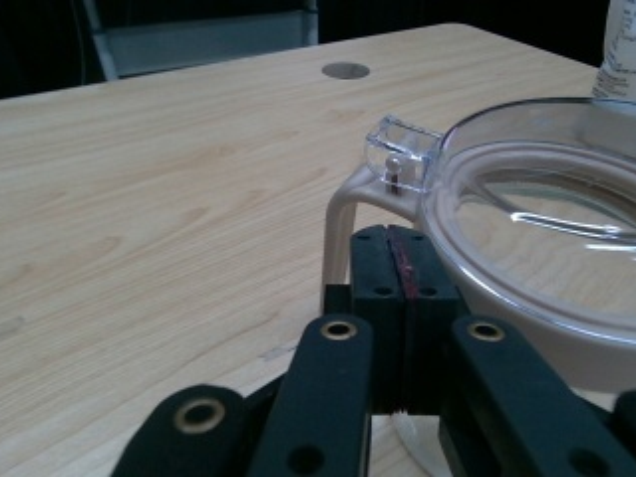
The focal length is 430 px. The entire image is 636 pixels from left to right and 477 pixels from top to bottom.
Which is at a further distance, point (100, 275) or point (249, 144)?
point (249, 144)

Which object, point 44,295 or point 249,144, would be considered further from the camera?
point 249,144

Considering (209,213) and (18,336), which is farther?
(209,213)

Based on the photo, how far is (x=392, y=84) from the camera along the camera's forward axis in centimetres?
41.2

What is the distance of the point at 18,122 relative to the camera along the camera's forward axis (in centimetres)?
34.6

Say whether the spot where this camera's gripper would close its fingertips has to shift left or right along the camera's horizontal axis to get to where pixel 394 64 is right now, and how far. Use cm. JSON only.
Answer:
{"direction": "right", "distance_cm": 6.5}

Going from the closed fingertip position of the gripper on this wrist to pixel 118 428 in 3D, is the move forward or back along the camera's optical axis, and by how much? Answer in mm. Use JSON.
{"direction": "forward", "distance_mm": 49}

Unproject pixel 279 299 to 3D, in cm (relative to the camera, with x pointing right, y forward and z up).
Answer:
(-1.8, 20.8, -2.9)

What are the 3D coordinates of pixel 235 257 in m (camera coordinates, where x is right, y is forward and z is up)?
(-0.043, 0.229, -0.010)

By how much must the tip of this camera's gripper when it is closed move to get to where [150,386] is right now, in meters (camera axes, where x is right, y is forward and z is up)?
(-0.083, 0.061, -0.051)

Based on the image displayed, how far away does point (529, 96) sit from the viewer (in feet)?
1.288

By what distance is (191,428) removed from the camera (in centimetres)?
5.6

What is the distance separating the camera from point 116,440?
0.519ft

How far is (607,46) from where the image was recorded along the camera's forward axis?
0.868 feet

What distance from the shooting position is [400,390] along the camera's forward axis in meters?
0.083

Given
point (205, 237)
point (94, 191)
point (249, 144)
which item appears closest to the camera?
point (205, 237)

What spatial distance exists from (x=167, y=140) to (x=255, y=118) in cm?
7.1

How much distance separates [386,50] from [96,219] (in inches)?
14.57

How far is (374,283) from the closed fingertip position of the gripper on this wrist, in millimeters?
28

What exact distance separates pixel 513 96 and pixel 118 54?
4.573 feet

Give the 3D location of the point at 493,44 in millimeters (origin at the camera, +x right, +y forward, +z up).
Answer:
(216, 514, 238)

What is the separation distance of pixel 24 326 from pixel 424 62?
427 mm

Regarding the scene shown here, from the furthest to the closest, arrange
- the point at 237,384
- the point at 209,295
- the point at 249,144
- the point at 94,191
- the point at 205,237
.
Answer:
the point at 249,144 > the point at 94,191 > the point at 205,237 > the point at 209,295 > the point at 237,384

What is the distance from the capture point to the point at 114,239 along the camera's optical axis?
0.791 feet

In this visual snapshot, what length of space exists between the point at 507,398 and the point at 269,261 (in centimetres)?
18.0

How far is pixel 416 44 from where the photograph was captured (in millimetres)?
504

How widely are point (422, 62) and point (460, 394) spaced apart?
0.457m
